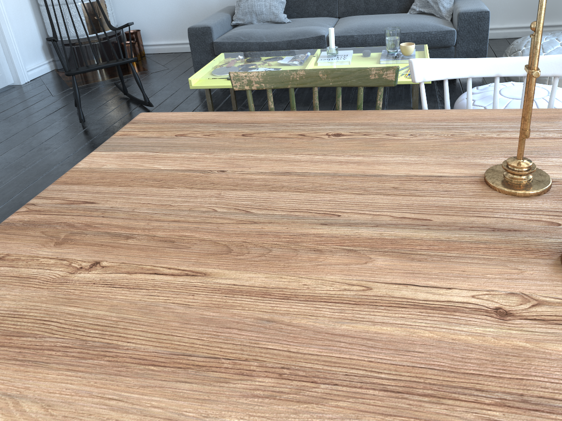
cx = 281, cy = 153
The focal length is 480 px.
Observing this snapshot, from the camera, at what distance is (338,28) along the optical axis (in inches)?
154

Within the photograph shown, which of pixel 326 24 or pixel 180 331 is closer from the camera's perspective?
pixel 180 331

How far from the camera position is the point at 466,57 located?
3630mm

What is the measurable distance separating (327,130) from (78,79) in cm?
419

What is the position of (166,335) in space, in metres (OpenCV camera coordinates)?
(-0.15, 0.24, 0.64)

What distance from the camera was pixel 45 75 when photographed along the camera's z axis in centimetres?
502

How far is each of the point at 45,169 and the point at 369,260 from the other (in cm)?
265

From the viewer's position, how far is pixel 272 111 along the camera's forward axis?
1.39m

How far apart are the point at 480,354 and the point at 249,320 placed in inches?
11.3

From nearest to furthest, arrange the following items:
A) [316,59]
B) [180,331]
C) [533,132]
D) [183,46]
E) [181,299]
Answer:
[180,331]
[181,299]
[533,132]
[183,46]
[316,59]

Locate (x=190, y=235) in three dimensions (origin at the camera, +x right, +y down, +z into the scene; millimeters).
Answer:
(-158, 145, 844)

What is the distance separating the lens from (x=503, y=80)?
3.52 meters

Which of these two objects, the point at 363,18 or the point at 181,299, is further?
the point at 363,18

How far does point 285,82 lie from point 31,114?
3.24 metres

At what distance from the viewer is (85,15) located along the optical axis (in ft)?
15.9

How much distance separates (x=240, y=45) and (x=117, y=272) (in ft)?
11.1

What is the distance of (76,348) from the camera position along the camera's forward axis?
0.63m

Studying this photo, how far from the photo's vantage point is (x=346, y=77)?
4.33ft

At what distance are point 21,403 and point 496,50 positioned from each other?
14.6ft

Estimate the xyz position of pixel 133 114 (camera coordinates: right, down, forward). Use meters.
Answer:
(-1.11, -0.29, 3.63)

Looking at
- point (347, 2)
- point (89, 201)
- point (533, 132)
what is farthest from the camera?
point (347, 2)

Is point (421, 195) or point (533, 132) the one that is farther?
point (533, 132)

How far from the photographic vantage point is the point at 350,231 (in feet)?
2.66
